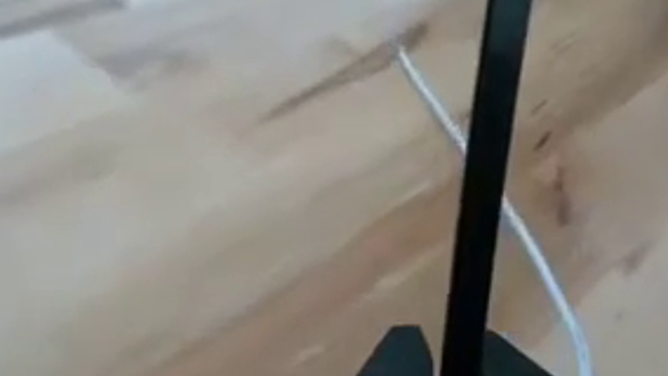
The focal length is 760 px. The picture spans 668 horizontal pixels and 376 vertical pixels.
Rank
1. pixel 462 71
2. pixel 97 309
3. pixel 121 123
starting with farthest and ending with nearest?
pixel 462 71 > pixel 121 123 > pixel 97 309

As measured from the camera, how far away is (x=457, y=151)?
0.234 metres

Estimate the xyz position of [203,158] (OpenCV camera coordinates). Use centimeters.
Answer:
(-3.4, -0.8, 20.7)

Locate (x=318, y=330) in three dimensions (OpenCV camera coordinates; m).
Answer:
(-0.003, 0.032, 0.171)

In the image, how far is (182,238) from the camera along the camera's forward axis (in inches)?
7.22

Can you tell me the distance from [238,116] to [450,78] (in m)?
0.081

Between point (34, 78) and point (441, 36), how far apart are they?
14.4cm

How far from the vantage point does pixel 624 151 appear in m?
0.253

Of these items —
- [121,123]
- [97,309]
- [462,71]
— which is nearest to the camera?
[97,309]

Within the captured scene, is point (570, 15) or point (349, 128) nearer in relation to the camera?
point (349, 128)

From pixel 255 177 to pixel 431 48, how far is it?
0.105 m

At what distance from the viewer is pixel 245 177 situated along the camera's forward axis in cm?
20.5

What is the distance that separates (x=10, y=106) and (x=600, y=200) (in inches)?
6.71

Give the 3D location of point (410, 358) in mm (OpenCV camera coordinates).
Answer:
(9, 21, 91)

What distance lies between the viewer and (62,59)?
22.9 centimetres

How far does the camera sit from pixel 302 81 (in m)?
0.246

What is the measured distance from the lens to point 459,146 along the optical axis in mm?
236

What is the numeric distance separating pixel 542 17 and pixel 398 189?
0.145m

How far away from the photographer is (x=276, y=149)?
217mm

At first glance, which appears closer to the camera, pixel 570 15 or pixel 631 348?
pixel 631 348

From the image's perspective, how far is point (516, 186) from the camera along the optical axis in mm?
226

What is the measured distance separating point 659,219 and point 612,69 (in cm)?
9.0

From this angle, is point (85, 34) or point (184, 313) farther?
point (85, 34)
